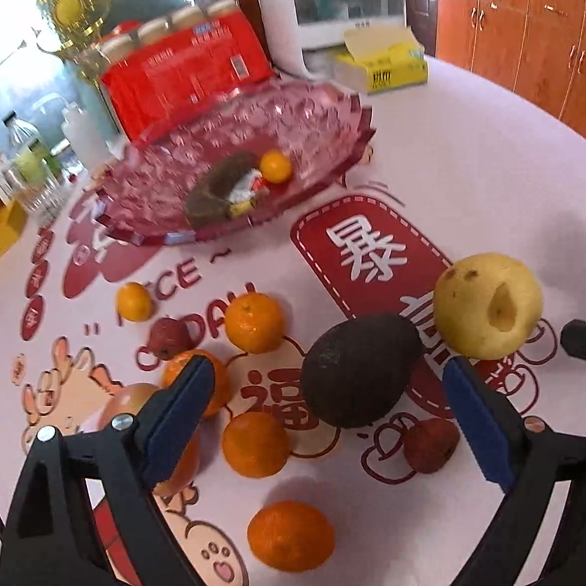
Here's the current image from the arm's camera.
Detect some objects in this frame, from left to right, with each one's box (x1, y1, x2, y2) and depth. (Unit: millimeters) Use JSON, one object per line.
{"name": "pink glass fruit plate", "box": [97, 79, 374, 245], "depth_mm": 293}
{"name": "red gift box", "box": [101, 10, 273, 141], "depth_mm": 388}
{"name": "red apple", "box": [146, 317, 194, 361], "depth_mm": 190}
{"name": "dark avocado", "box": [184, 151, 259, 229], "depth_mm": 228}
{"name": "dark avocado", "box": [300, 314, 423, 428], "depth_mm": 143}
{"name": "yellow tissue box", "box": [334, 26, 428, 94], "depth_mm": 389}
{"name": "red apple", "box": [403, 418, 461, 474], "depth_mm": 136}
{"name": "yellow pear", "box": [433, 253, 543, 360], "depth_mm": 153}

